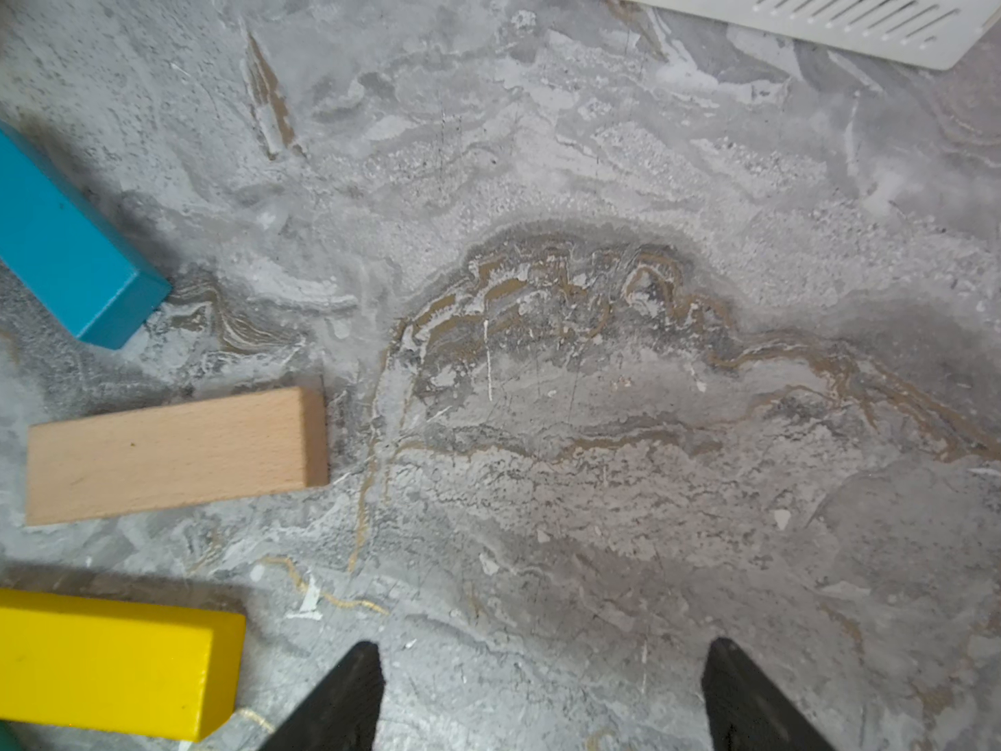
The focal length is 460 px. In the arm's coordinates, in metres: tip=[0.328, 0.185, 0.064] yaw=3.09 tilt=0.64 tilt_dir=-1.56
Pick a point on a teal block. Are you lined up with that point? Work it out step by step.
Teal block: pixel (36, 221)
Where the gripper would land if lowered straight down: (558, 606)
Gap right in the picture ≈ -0.180 m
Gap up in the picture ≈ 0.119 m
Picture right, in the arm's axes = (cos(yaw), sin(yaw)) = (cos(3.09), sin(3.09)) = (-0.999, 0.052)
Picture up, in the arm's axes = (-sin(yaw), cos(yaw)) = (-0.052, -0.999)
Move = gap right · picture right + gap up · picture up = -0.180 · (-0.999, 0.052) + 0.119 · (-0.052, -0.999) = (0.174, -0.128) m
Target = tip + move = (0.328, 0.185) + (0.174, -0.128) = (0.502, 0.057) m
Distance to move = √(0.174² + (-0.128)²) = 0.216 m
Lined up (within 0.02 m)? 0.216 ≥ 0.02, so no
